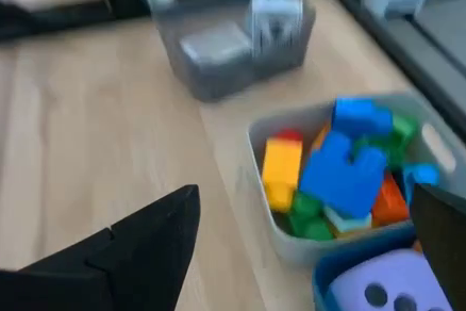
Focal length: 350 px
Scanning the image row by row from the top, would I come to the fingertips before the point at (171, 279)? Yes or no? Yes.
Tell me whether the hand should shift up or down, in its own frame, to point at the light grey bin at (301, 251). Shift down.
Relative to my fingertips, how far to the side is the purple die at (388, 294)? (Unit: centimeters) From here, 7.2 cm to the right.
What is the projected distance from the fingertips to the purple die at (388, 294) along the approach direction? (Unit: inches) Something like 3.6 in.
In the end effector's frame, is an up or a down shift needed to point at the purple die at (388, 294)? It's down.
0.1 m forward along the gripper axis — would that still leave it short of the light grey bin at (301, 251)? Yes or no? Yes
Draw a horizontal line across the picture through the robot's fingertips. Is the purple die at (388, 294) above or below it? The purple die at (388, 294) appears below the robot's fingertips in the picture.
